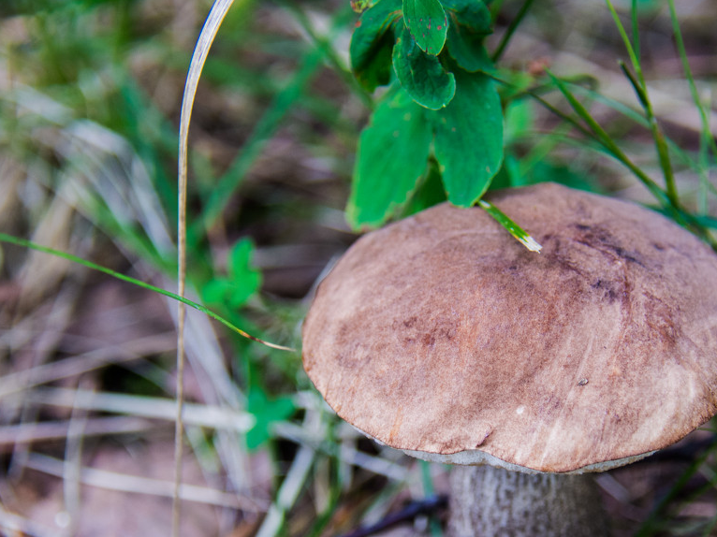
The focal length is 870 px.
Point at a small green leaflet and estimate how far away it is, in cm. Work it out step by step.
Pixel: (388, 160)
Edge pixels: (367, 224), (409, 97)
Size in pixels = sqrt((409 - 367)^2 + (224 - 97)^2) = 134 px
Physical size ≈ 2.7 cm
Depth = focal length * physical size / size in pixels = 870 * 2.7 / 134 = 17.5 cm
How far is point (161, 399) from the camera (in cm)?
26.3
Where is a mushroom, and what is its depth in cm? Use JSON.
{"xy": [529, 375], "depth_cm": 14.4}
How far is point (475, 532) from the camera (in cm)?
19.3
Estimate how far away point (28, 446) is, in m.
0.253
